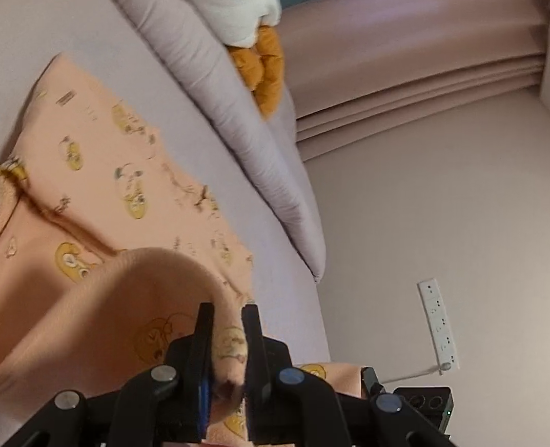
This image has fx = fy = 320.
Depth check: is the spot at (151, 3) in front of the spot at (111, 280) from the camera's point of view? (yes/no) no
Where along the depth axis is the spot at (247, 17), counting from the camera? 53.6 centimetres
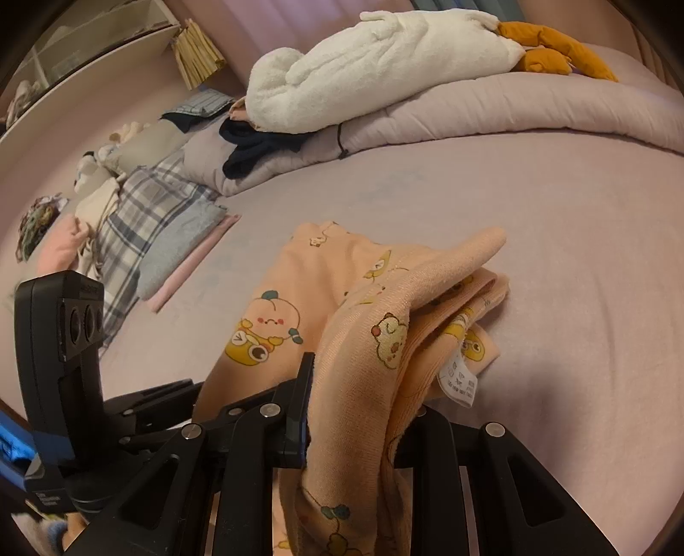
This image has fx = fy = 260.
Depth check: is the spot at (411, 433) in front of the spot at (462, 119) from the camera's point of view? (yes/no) yes
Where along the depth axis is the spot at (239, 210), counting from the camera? 53.3 centimetres
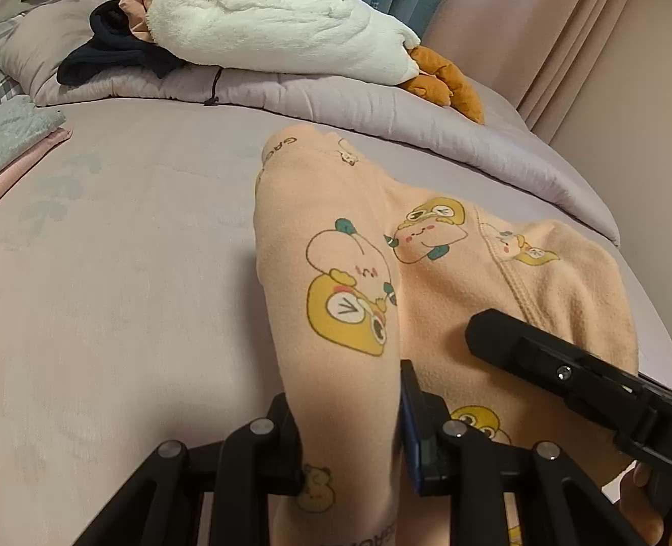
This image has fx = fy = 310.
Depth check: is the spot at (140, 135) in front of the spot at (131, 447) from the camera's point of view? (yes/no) no
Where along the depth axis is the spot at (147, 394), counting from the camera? 14.9 centimetres
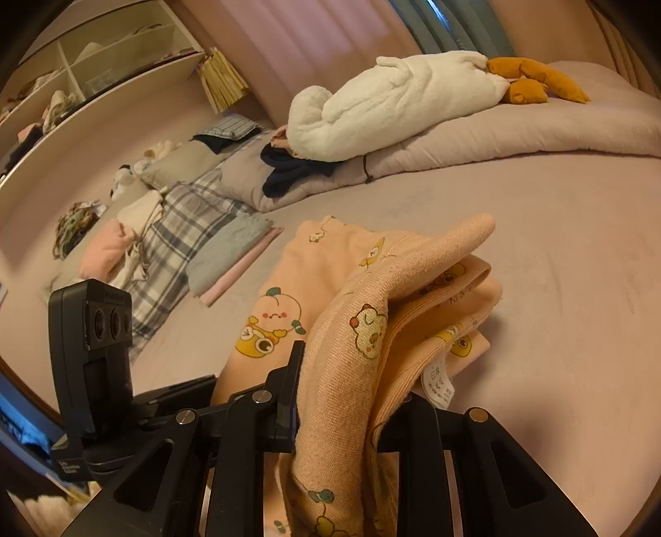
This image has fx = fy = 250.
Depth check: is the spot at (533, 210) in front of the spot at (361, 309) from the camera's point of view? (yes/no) no
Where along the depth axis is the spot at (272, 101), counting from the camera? 120.7 centimetres
